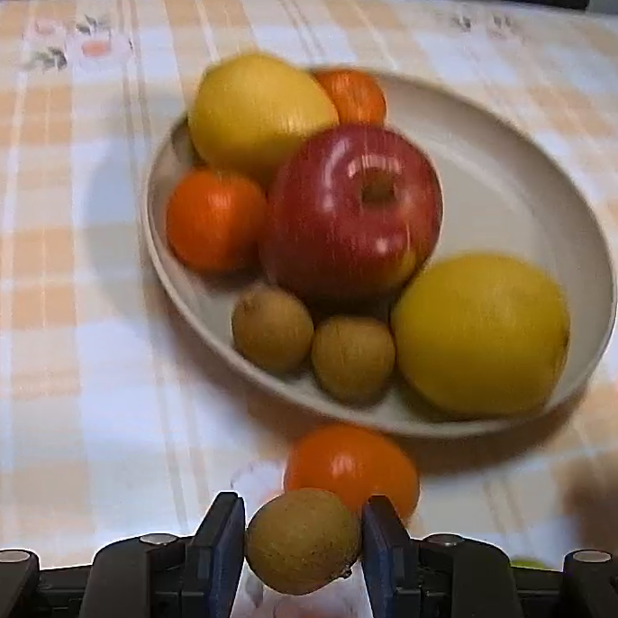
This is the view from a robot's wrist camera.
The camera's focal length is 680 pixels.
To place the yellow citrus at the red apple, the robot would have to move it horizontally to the left in the image.
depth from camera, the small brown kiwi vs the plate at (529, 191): closer
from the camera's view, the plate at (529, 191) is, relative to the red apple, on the right.
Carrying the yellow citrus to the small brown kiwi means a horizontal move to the left in the frame.
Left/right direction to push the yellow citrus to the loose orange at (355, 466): left.
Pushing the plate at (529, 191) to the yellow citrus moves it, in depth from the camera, closer
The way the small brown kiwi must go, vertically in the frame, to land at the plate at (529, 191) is up.
